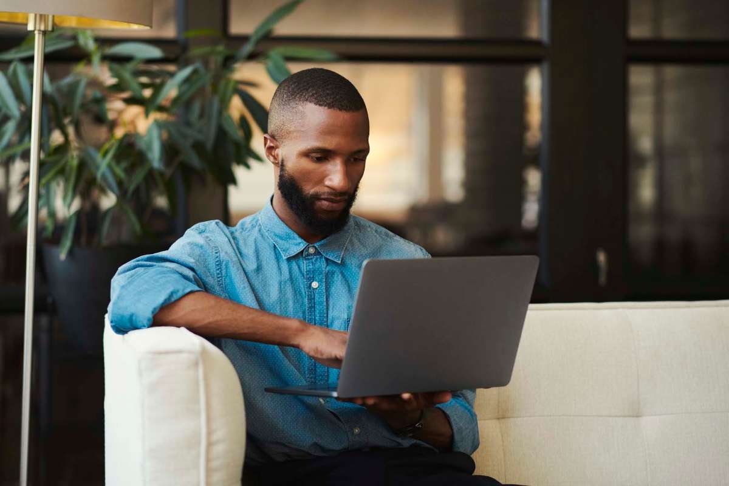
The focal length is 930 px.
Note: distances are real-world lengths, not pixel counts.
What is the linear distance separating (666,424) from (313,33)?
174 centimetres

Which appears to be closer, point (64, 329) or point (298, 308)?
point (298, 308)

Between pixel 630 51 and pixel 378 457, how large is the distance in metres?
2.08

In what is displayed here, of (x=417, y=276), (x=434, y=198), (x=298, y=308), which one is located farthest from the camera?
(x=434, y=198)

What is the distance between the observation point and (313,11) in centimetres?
309

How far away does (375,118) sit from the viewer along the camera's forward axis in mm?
3141

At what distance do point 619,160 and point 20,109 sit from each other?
1.95 metres

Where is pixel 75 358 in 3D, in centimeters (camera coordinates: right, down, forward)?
(-89, 36, 289)

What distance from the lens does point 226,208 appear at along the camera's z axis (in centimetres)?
302

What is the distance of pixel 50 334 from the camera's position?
288cm

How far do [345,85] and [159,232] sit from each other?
143 cm

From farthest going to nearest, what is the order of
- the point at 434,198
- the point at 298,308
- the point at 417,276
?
the point at 434,198, the point at 298,308, the point at 417,276

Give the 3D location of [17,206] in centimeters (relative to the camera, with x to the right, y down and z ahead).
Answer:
(-108, -11, 292)

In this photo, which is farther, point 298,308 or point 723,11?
point 723,11

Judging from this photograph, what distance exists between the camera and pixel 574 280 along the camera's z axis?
10.6 feet

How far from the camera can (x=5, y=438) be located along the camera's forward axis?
116 inches

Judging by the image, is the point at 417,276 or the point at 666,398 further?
the point at 666,398

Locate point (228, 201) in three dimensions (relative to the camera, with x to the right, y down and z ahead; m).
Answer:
(-0.45, -0.13, 3.07)

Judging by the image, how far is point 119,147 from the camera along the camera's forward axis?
2.58 meters

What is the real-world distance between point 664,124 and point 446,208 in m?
0.84

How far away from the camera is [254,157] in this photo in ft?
8.83

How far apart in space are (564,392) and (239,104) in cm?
150

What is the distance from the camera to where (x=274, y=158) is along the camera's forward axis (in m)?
1.79
